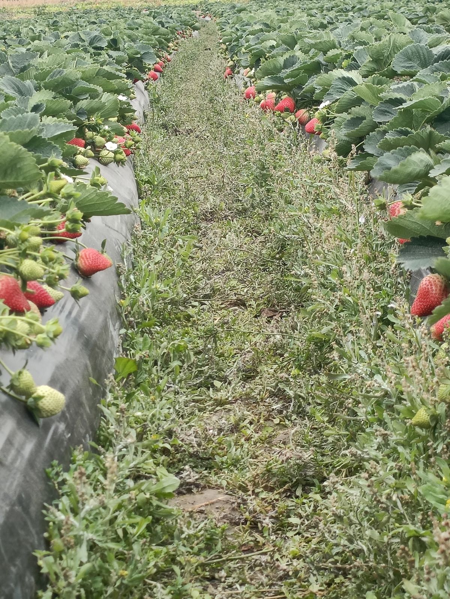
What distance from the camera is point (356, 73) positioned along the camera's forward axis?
4.26m

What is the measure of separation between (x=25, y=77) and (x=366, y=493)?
3270 mm

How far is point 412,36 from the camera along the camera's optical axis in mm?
5043

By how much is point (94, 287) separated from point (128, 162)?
2.43 m

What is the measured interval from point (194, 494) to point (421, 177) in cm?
164

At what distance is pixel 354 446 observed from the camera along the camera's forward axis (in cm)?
211

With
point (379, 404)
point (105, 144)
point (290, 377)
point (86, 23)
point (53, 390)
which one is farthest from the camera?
point (86, 23)

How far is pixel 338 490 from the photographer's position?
2.13m

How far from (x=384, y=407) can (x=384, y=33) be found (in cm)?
525

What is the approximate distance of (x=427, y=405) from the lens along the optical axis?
176cm

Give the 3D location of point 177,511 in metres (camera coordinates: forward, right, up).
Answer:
(2.10, -0.17, -0.74)

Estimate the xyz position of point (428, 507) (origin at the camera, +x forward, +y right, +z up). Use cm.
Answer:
(166, 57, -58)

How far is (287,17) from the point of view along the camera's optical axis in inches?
443

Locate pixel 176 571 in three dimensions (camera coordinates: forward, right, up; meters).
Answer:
(1.90, -0.16, -0.86)

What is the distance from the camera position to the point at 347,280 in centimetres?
255

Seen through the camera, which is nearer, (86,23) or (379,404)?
(379,404)

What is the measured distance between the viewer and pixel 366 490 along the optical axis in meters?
1.72

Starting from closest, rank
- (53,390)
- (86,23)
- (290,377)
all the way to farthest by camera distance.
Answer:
1. (53,390)
2. (290,377)
3. (86,23)

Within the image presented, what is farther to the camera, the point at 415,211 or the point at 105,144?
the point at 105,144

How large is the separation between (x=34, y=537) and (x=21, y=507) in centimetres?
9

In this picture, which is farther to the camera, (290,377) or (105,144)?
(105,144)

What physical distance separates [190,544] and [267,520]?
1.04 feet

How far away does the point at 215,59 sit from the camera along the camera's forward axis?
43.3 ft
